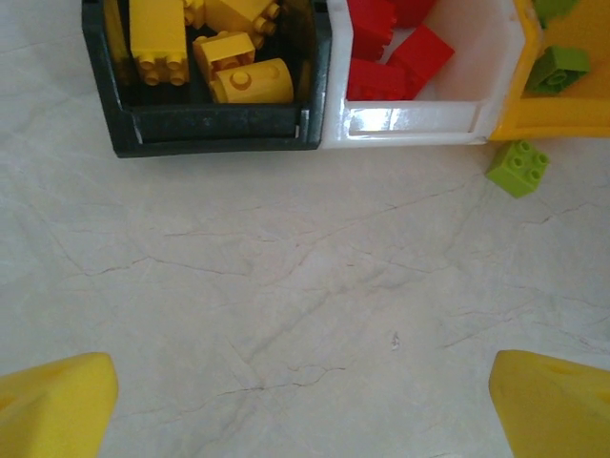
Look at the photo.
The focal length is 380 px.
Operator: which one closer to camera, the black plastic bin at column 162, row 119 or the white bin at column 456, row 110?
Robot: the black plastic bin
Operator: Let me know whether the lime green studded brick at column 518, row 167 exceeds 2.3 cm in width. Reply YES or NO.
Robot: YES
Operator: How distant is the lime green studded brick at column 518, row 167 from the white bin at column 456, row 110 (centimeters)?
Robot: 6.8 cm
